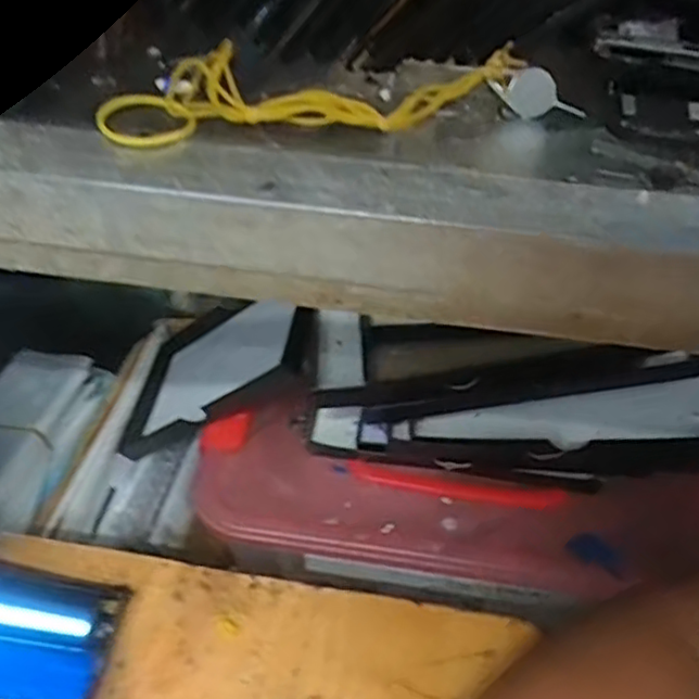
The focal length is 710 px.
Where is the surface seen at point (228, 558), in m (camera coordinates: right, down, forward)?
(-0.078, 0.134, 0.454)

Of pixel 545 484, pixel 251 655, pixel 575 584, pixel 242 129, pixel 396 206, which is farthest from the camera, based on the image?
pixel 545 484

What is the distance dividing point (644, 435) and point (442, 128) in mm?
243

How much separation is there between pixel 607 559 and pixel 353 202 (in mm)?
289

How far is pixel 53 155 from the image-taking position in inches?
7.95

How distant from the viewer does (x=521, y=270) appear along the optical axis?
0.639 ft

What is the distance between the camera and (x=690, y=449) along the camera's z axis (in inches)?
14.74

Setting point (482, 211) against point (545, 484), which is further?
point (545, 484)

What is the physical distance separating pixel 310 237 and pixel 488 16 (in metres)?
0.092

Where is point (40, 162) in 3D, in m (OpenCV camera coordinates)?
(-0.087, -0.053, 0.199)

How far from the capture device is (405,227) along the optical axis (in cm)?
19.0

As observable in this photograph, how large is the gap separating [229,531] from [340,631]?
0.100m

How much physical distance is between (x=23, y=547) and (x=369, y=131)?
283 mm

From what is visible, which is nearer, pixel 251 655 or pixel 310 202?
pixel 310 202

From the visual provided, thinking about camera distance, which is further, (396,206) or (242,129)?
(242,129)

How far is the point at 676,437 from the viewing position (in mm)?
373

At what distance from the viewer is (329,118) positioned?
8.48 inches

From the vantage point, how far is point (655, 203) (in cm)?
19.4

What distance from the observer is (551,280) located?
0.641ft

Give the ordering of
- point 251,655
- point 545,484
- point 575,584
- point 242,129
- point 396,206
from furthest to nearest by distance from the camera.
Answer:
1. point 545,484
2. point 575,584
3. point 251,655
4. point 242,129
5. point 396,206

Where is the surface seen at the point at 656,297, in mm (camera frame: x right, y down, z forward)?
(84, -14, 194)

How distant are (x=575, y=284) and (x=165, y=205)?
0.380 feet

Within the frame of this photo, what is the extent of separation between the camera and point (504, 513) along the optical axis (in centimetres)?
42.2
